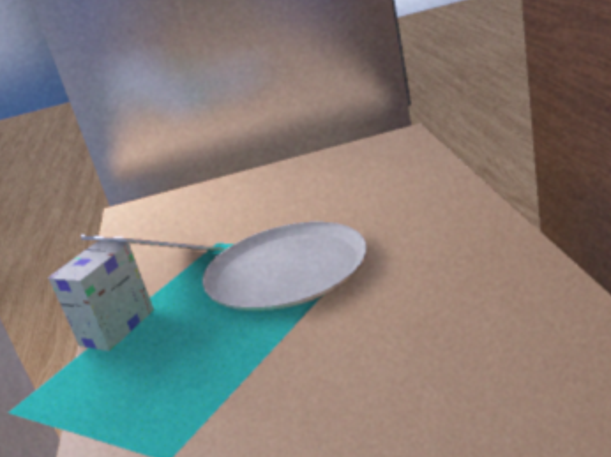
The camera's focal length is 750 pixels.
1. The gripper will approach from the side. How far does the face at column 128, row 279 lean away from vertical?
approximately 0°
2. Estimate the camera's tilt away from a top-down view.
approximately 65°
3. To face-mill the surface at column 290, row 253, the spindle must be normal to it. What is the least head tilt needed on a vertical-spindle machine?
approximately 0°
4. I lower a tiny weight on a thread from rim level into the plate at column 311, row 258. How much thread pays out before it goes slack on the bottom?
approximately 12 mm
